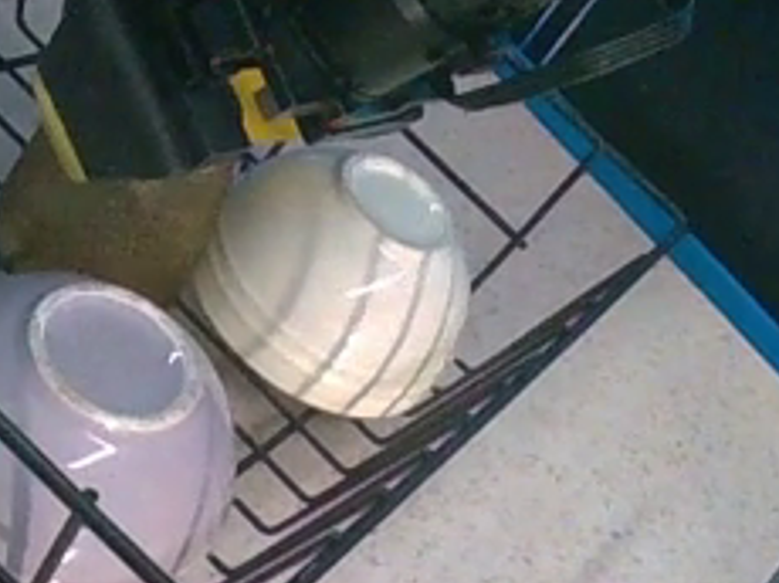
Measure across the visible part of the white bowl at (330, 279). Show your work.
Actual size ≈ 9.8 cm
Edges: (288, 391), (394, 160)
Size in pixels = √((394 − 288)² + (391 − 160)²) = 254 px
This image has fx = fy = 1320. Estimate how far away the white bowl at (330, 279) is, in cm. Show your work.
Distance = focal length × actual size ÷ size in pixels = 1320 × 9.8 ÷ 254 = 50.9 cm
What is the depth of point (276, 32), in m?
0.37
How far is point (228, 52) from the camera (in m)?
0.36
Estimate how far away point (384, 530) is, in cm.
52.4
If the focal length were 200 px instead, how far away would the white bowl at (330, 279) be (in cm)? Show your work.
Distance = focal length × actual size ÷ size in pixels = 200 × 9.8 ÷ 254 = 7.7 cm
